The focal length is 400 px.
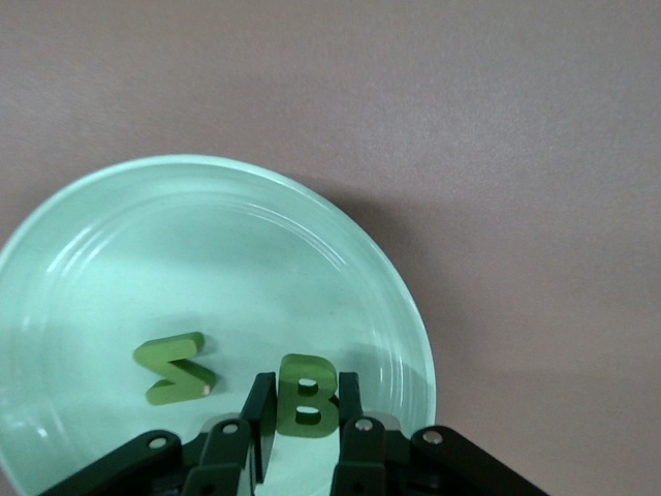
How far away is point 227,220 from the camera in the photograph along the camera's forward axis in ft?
0.57

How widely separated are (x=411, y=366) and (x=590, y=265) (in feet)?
0.29

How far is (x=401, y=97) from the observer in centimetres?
16.5

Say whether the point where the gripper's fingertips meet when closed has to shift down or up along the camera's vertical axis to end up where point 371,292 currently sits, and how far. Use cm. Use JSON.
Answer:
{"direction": "up", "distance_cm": 4.1}

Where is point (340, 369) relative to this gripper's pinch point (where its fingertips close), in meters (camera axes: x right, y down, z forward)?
(0.014, -0.005, 0.017)

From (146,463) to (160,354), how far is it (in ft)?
0.28

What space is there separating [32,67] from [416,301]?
198 mm

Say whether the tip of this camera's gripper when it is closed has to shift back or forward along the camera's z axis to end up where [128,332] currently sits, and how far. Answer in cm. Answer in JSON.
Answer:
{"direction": "forward", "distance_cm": 2.5}

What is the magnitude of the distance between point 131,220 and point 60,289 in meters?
0.05

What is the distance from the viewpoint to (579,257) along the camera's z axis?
17.0cm

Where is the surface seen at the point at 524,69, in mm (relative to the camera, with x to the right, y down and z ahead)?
(77, -73, 160)

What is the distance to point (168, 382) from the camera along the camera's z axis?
0.19 meters

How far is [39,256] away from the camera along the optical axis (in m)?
0.17

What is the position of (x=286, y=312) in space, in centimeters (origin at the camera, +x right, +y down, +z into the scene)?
(-2.1, 2.8, 18.0)

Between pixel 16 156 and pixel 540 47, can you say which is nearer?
pixel 540 47

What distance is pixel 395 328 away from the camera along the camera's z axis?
16.9cm

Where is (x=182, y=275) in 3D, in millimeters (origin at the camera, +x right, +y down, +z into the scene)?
(-69, 12, 182)

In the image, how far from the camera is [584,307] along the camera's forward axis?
173 mm

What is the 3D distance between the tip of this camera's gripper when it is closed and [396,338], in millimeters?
44

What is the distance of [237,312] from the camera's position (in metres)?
0.18

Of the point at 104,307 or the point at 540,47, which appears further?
the point at 104,307

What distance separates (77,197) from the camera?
0.16 metres

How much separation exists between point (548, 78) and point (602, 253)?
77 millimetres

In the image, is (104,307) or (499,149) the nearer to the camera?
(499,149)

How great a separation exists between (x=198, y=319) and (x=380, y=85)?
5.17 inches
